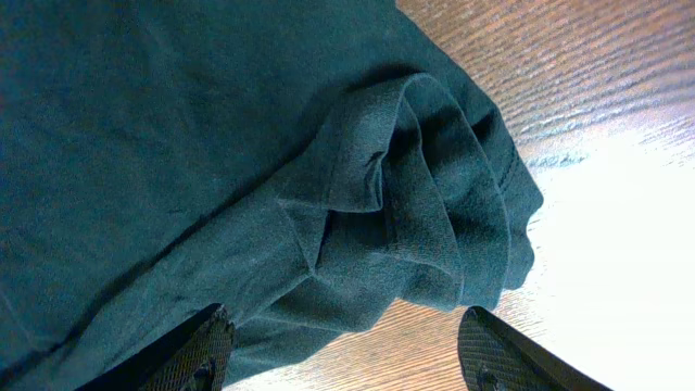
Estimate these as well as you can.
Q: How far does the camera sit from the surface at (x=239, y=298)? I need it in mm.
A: 178 mm
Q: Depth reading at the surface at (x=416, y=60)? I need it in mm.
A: 145 mm
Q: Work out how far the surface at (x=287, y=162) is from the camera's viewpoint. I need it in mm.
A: 168 mm
